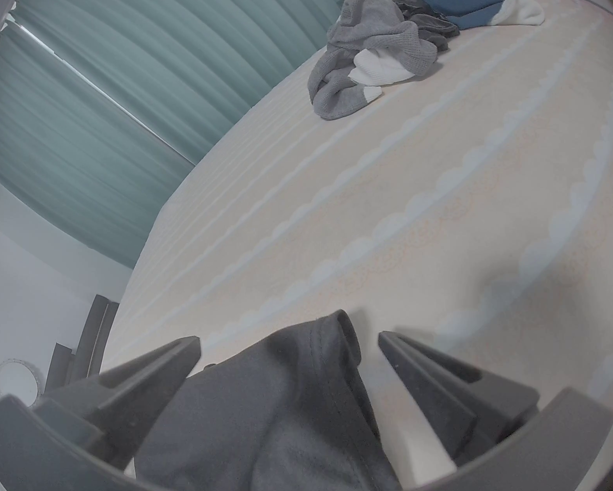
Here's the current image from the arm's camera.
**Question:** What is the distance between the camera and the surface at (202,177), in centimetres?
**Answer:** Estimated at 68.1 centimetres.

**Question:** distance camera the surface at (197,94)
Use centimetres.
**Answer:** Approximately 99.1 centimetres.

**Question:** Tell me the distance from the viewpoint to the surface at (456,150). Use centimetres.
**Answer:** 12.8 centimetres.

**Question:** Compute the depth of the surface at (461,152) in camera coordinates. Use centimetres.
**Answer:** 12.4 centimetres, roughly.

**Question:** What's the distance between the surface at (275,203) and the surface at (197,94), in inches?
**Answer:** Close to 53.2 inches.

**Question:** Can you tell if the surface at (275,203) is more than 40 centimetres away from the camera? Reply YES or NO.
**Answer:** NO

